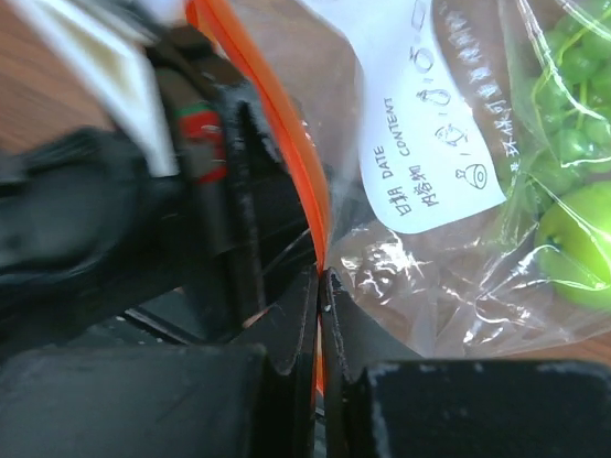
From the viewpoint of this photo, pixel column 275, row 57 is 0.282 metres away.
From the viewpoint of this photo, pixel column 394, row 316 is 0.283 metres away.
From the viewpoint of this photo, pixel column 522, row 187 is 0.266 metres away.
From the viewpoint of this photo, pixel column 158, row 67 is 0.121 metres away.
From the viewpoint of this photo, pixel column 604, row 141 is 0.256 metres away.
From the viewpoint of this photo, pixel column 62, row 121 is 0.303 metres away.
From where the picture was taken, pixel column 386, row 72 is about 0.188 metres away.
